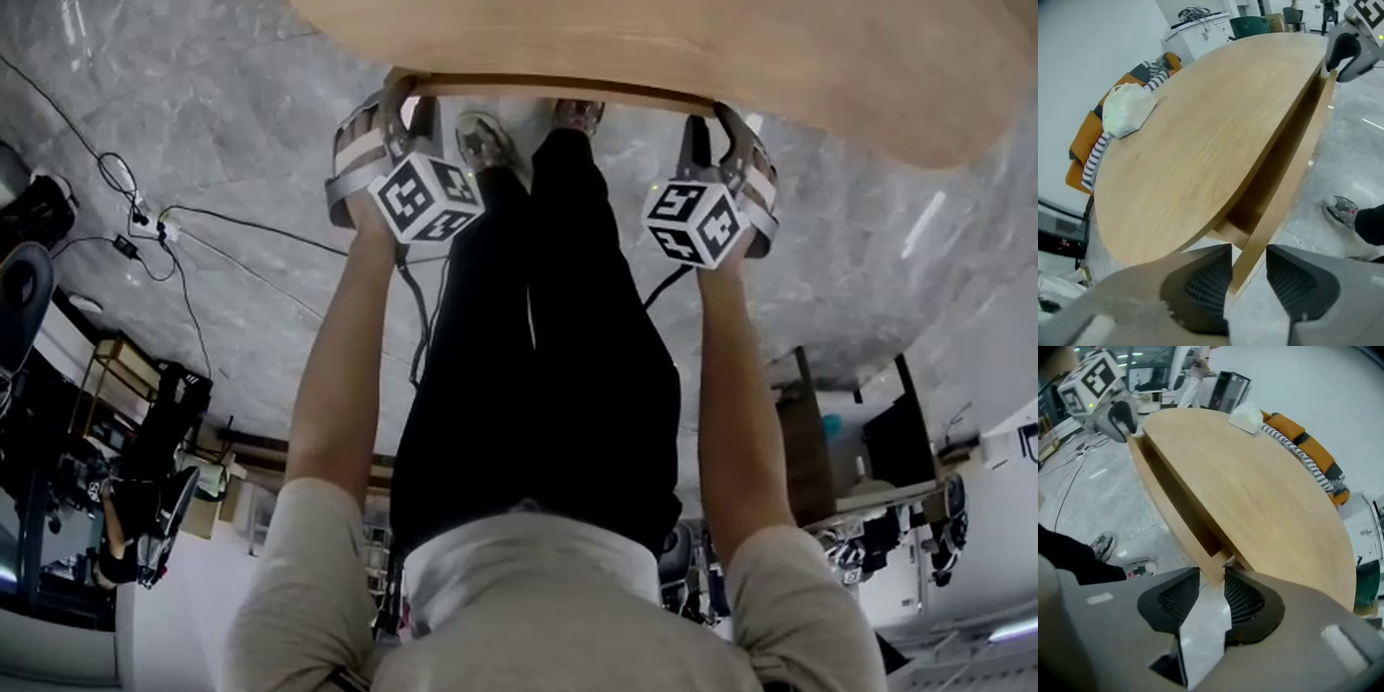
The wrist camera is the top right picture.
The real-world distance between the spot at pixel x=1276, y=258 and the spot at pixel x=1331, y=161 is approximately 24.2 in.
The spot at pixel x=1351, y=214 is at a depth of 8.9 in.
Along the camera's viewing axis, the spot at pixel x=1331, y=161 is 15.5 in out.
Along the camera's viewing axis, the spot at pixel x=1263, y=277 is 13.3 in out.
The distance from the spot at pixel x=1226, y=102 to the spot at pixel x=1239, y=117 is 1.7 in.
